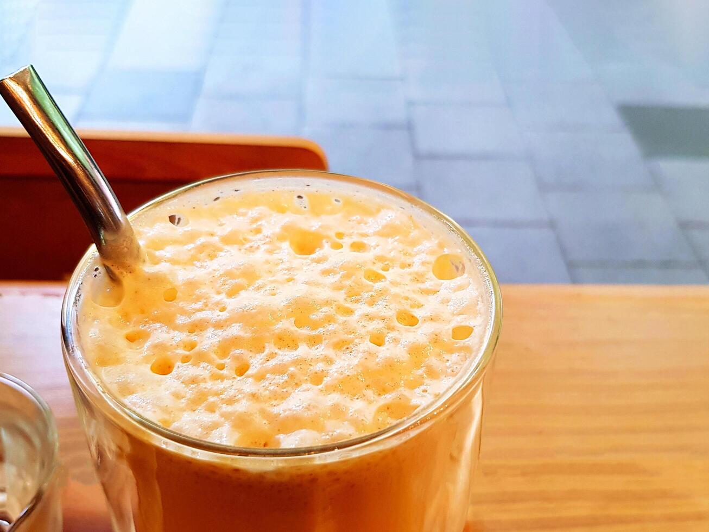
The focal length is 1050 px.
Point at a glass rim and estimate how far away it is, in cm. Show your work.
Location: (324, 448)
Edge pixels: (64, 356), (499, 318)
Apparent span = √((499 - 64)² + (356 - 318)²) = 437 px
True span ≈ 8.0 cm
Depth = focal length · true span / apparent span = 1050 · 8.0 / 437 = 19.2 cm
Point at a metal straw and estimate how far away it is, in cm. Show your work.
Location: (73, 167)
Edge pixels: (13, 74), (132, 263)
Apparent span = √((132 - 13)² + (263 - 74)²) = 223 px
True span ≈ 4.3 cm
Depth = focal length · true span / apparent span = 1050 · 4.3 / 223 = 20.2 cm
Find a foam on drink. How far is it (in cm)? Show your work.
Location: (289, 314)
Edge pixels: (82, 329), (487, 299)
Apparent span = √((487 - 82)² + (329 - 299)²) = 406 px
True span ≈ 8.2 cm
Depth = focal length · true span / apparent span = 1050 · 8.2 / 406 = 21.2 cm
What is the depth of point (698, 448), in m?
0.285
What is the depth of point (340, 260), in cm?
22.6
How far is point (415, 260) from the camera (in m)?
0.228
